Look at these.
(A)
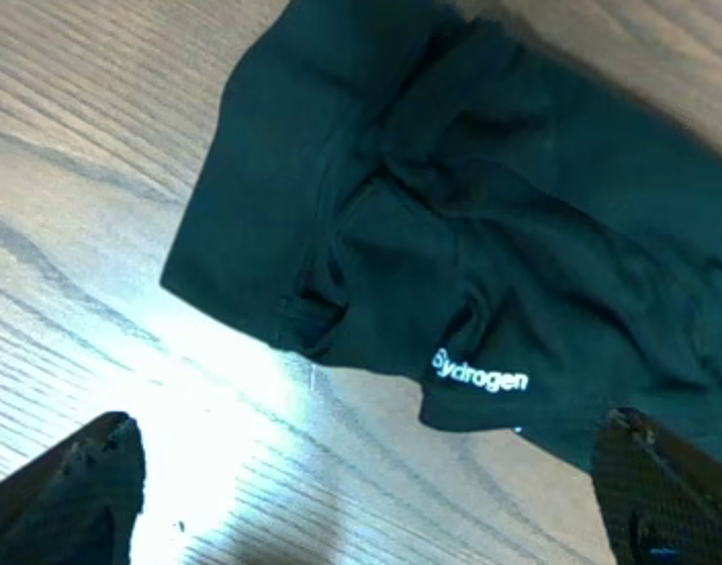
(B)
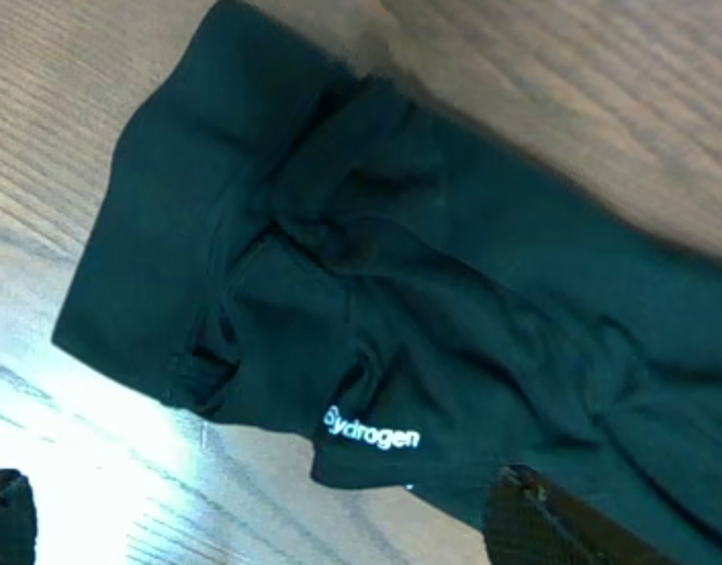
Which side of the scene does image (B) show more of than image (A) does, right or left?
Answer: right
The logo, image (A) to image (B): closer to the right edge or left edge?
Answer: left edge
